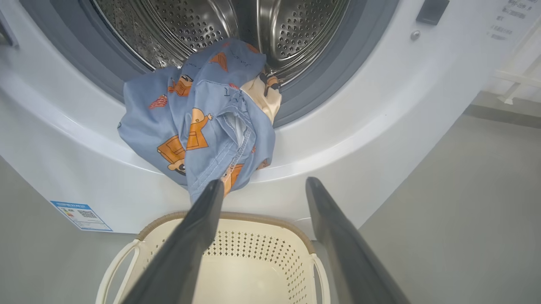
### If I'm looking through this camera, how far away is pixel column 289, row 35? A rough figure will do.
51 cm.

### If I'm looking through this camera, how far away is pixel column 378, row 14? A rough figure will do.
18 cm.

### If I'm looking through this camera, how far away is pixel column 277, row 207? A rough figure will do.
36 cm.

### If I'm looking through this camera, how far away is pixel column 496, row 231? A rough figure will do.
52 cm.

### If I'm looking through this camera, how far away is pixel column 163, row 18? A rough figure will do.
45 cm.

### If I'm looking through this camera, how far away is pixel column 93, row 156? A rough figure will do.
25 cm.

